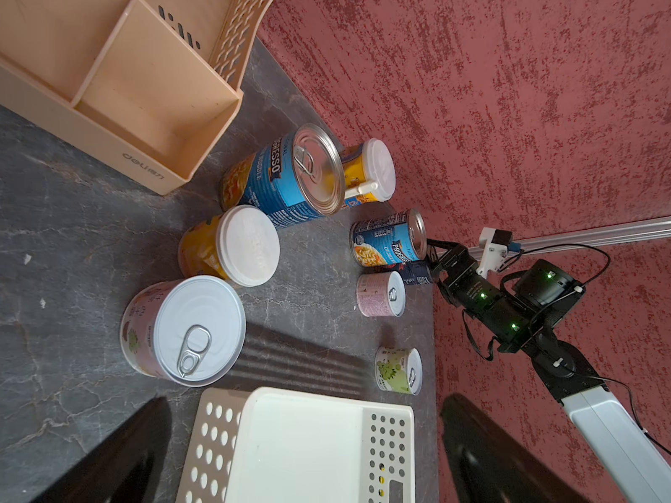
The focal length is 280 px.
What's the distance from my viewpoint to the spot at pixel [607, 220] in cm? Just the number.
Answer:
77.0
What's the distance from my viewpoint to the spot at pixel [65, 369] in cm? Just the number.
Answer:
17.5
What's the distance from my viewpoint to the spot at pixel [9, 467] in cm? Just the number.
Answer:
14.9
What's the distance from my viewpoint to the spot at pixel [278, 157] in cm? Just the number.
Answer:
25.6
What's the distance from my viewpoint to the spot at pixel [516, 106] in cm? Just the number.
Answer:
50.8
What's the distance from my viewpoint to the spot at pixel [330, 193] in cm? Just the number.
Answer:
29.4
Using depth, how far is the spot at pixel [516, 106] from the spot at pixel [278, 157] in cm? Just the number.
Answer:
45.9
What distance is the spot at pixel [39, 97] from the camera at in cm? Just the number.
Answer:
15.5
